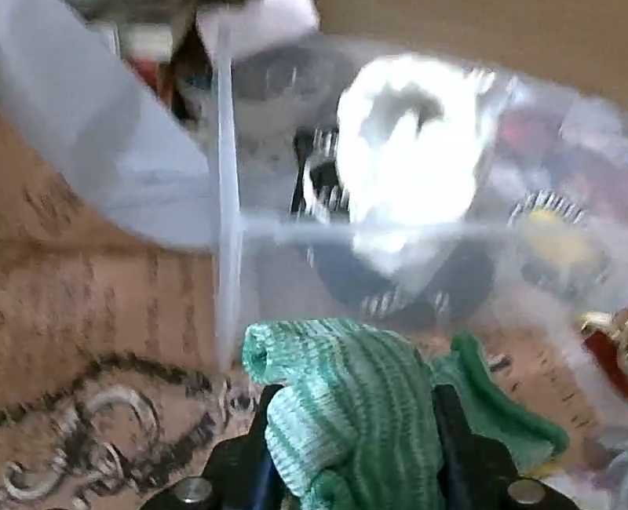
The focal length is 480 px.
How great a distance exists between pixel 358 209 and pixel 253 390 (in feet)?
0.261

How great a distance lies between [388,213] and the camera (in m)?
0.170

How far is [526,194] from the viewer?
31.9 centimetres

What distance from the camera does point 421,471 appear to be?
3.64 inches

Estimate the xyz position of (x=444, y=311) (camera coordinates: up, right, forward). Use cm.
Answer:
(-2.3, 5.4, 19.4)

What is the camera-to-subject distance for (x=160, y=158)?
0.259 m

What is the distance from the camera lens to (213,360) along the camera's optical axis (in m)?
0.187

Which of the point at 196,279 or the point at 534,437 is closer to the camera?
the point at 534,437

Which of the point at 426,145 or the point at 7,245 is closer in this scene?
the point at 426,145

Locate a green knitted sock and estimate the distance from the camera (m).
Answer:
(361, 463), 0.091 m

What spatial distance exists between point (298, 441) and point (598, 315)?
0.659ft

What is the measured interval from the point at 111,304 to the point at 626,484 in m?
0.222

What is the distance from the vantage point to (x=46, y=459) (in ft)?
0.460

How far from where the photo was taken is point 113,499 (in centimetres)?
13.7

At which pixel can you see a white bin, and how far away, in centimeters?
(71, 118), 20.9 centimeters

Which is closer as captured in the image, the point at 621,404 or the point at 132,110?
the point at 621,404

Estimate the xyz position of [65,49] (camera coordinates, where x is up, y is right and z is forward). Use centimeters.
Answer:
(10.1, -12.4, 19.9)

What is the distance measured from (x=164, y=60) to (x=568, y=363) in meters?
0.266

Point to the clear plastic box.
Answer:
(236, 210)

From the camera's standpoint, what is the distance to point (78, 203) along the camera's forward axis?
17.9 cm
